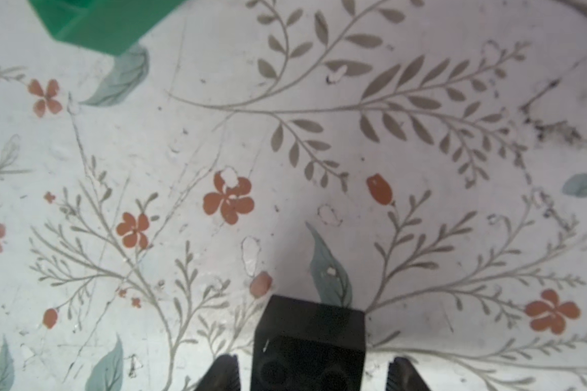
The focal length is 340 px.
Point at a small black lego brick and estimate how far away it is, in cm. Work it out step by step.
Location: (311, 344)
Endpoints: (252, 367), (360, 383)
Span in the image = √((360 − 252)² + (383 − 367)²) = 109 px
Physical span ≈ 2.9 cm
Depth = focal length × physical span / span in the image = 340 × 2.9 / 109 = 9.0 cm
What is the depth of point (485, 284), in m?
0.11
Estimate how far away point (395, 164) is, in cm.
10.3
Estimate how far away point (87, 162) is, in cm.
11.6
